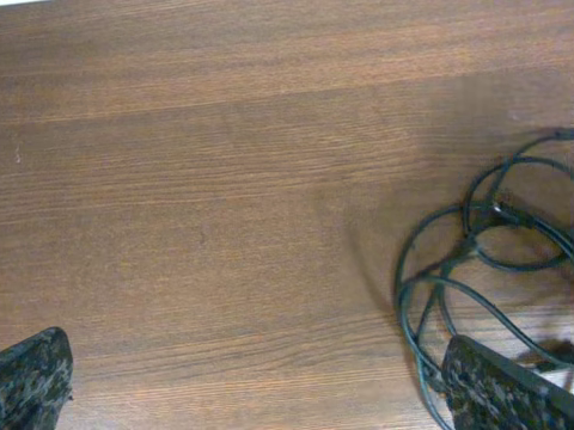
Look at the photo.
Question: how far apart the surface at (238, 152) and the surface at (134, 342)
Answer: ~21.4 cm

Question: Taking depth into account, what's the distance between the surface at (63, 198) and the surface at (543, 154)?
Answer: ~49.2 cm

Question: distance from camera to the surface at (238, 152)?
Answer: ~39.8 cm

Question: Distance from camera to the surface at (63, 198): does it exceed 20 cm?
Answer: yes

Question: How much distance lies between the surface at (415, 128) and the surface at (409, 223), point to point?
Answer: ~10.0 cm

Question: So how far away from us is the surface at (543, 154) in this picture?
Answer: ~40.6 cm

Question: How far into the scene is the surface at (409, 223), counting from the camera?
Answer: ~39.1 cm

